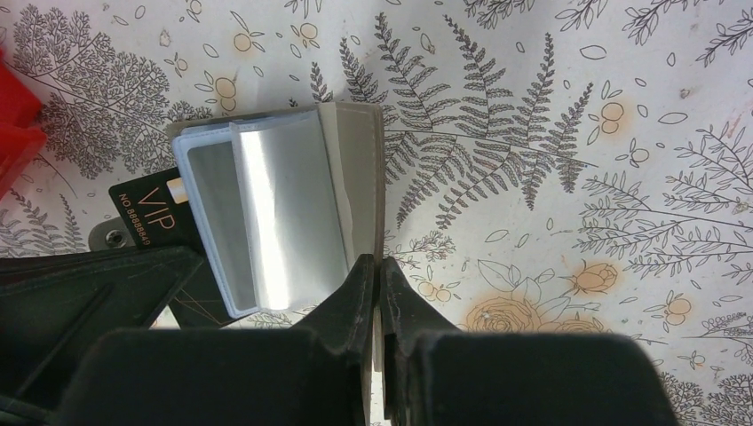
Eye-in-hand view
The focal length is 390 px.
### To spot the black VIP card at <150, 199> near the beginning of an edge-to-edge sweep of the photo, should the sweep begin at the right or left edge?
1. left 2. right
1

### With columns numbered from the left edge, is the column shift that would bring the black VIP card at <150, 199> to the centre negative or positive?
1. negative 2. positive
2

